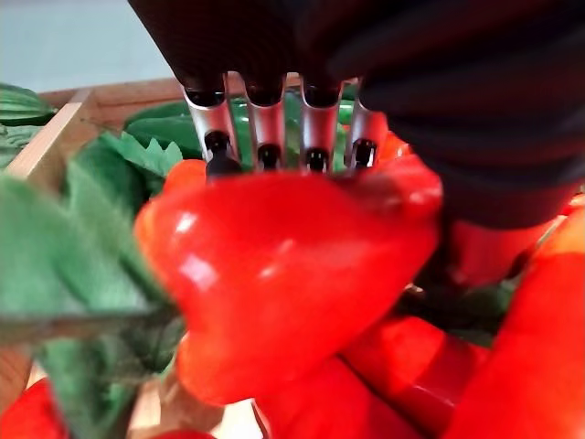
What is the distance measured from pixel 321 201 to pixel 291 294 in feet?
0.088

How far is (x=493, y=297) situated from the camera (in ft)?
0.377

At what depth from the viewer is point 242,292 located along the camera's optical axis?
70mm

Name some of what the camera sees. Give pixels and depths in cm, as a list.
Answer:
- carrot (292, 265): 7.1 cm

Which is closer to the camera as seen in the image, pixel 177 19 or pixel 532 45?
pixel 532 45

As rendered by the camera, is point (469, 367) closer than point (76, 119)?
Yes

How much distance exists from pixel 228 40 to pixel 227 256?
0.179 feet

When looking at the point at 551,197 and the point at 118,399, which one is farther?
the point at 118,399

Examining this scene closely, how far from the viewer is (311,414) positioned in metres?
0.073

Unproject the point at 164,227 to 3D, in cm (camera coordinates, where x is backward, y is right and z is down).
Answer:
(-7.0, -3.4, 0.0)

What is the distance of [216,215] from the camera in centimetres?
7.0

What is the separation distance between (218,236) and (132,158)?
174 millimetres

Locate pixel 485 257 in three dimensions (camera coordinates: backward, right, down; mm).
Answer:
(-74, 50, 8)

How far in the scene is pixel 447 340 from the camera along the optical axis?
8.4 cm

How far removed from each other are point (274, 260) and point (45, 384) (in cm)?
10.9

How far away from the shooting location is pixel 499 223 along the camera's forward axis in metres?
0.065

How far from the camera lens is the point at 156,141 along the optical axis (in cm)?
20.5

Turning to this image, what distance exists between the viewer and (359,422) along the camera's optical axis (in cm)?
7.1
